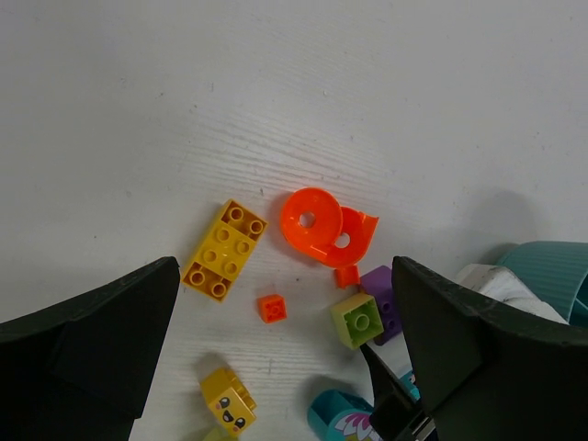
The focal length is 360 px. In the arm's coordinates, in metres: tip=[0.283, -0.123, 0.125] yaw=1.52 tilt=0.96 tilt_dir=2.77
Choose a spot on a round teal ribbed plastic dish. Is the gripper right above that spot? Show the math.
Round teal ribbed plastic dish: pixel (552, 268)
Where the gripper would land: (229, 251)
Error right in the image ≈ 0.261 m
Error up in the image ≈ -0.022 m
Image right, in the arm's axes = (cos(yaw), sin(yaw)) = (cos(1.52), sin(1.52)) = (0.051, 0.999)
Image up, in the arm's axes = (-sin(yaw), cos(yaw)) = (-0.999, 0.051)
Move = error right × image right + error up × image up = 0.261 × (0.051, 0.999) + (-0.022) × (-0.999, 0.051) = (0.035, 0.260) m
Target = tip + move = (0.283, -0.123) + (0.035, 0.260) = (0.318, 0.137) m
Distance to move = √(0.035² + 0.260²) = 0.262 m
Lined up (within 0.02 m)? 0.262 ≥ 0.02, so no
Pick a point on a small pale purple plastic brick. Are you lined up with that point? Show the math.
Small pale purple plastic brick: pixel (377, 282)
Where the gripper would land: (229, 251)
Error right in the image ≈ 0.124 m
Error up in the image ≈ -0.031 m
Image right, in the arm's axes = (cos(yaw), sin(yaw)) = (cos(1.52), sin(1.52)) = (0.051, 0.999)
Image up, in the arm's axes = (-sin(yaw), cos(yaw)) = (-0.999, 0.051)
Move = error right × image right + error up × image up = 0.124 × (0.051, 0.999) + (-0.031) × (-0.999, 0.051) = (0.037, 0.122) m
Target = tip + move = (0.283, -0.123) + (0.037, 0.122) = (0.320, -0.001) m
Distance to move = √(0.037² + 0.122²) = 0.127 m
Lined up (within 0.02 m)? 0.127 ≥ 0.02, so no
